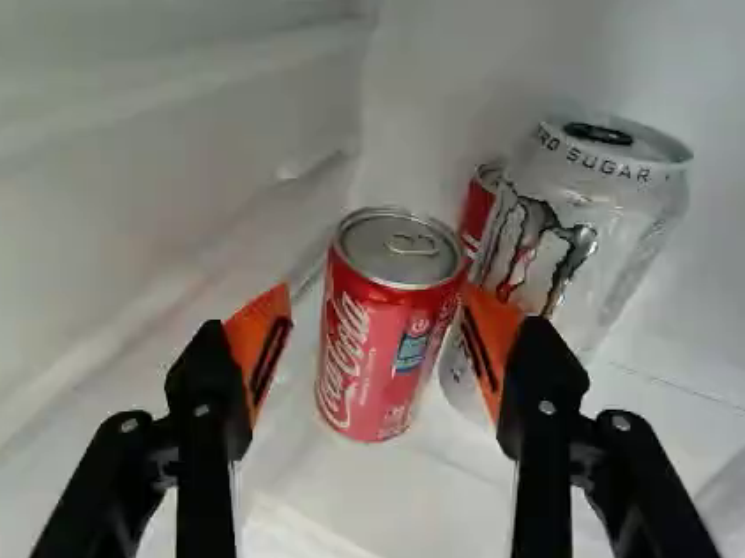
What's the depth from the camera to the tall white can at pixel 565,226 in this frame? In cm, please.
14.5 cm
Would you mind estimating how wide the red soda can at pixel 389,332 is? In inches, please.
1.9 in
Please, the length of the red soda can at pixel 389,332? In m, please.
0.103 m
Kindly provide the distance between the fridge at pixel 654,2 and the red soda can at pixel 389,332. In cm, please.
19.2 cm
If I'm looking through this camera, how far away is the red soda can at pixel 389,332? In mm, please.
156 mm
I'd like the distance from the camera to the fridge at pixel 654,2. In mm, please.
191 mm
